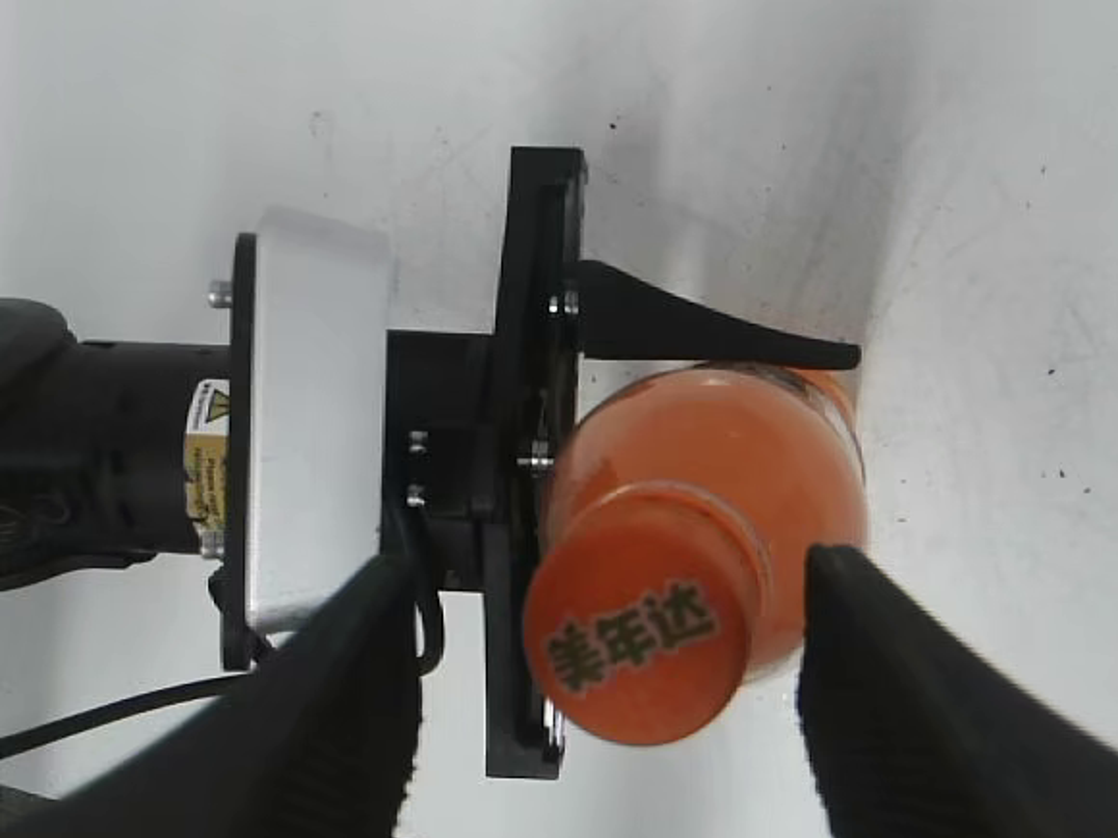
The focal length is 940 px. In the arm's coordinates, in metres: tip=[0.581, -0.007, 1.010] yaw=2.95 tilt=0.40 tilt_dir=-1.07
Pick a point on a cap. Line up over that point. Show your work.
Cap: at (640, 642)
Spot straight below the gripper: (612, 625)
Error right in the picture ≈ 0.006 m
Error up in the picture ≈ 0.001 m
Picture right, in the arm's axes = (cos(yaw), sin(yaw)) = (cos(2.95), sin(2.95)) = (-0.982, 0.190)
Picture up, in the arm's axes = (-sin(yaw), cos(yaw)) = (-0.190, -0.982)
Move = error right × picture right + error up × picture up = 0.006 × (-0.982, 0.190) + 0.001 × (-0.190, -0.982) = (-0.006, 0.000) m
New position = tip + move = (0.581, -0.007) + (-0.006, 0.000) = (0.575, -0.007) m
Length of the move = √((-0.006)² + 0.000²) = 0.006 m
Lined up already (within 0.02 m)? 0.006 < 0.02, so yes
